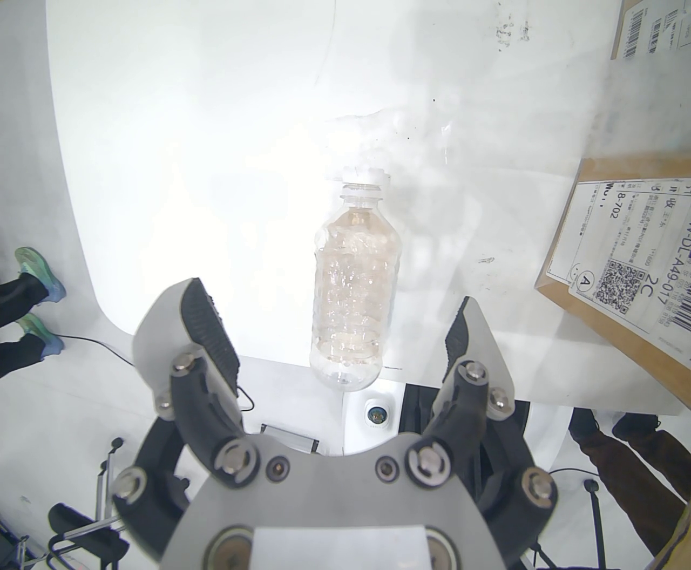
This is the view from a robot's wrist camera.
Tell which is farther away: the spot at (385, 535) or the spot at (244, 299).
The spot at (244, 299).
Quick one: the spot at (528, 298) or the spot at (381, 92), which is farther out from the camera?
The spot at (528, 298).
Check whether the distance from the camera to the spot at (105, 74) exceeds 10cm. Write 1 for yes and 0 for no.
1
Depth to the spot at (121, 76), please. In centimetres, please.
21.1cm.
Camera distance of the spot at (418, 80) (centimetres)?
18.4cm.
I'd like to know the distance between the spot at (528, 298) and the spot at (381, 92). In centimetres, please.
21.7cm.
